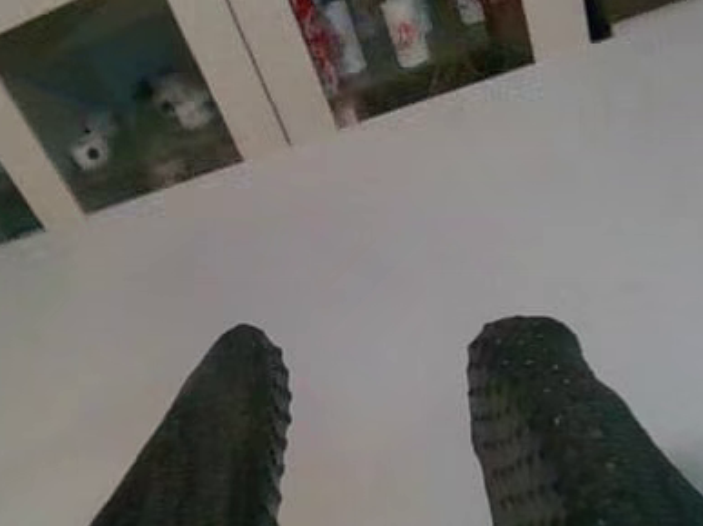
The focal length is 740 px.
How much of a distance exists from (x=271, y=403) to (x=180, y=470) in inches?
0.66

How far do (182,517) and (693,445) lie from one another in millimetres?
168

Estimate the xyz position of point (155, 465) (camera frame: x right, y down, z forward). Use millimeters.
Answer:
(-19, 19, 68)

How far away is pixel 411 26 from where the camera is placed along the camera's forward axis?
0.894 metres

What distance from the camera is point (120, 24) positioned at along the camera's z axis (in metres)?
0.860

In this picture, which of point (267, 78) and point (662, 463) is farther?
point (267, 78)

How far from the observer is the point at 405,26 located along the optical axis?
0.895 metres

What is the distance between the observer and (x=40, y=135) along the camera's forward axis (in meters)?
0.923

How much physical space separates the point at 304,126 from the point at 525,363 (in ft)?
2.775

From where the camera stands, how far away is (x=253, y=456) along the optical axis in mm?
70

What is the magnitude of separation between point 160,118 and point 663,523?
37.34 inches

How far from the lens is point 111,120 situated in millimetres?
942

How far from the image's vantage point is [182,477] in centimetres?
6.6

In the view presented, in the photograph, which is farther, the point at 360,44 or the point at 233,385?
the point at 360,44

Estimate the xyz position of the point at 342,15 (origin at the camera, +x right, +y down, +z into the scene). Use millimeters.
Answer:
(-13, -296, 907)

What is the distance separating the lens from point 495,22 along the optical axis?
0.893 metres

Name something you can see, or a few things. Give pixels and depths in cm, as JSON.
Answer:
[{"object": "cabinet", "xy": [258, 33], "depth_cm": 85.3}]
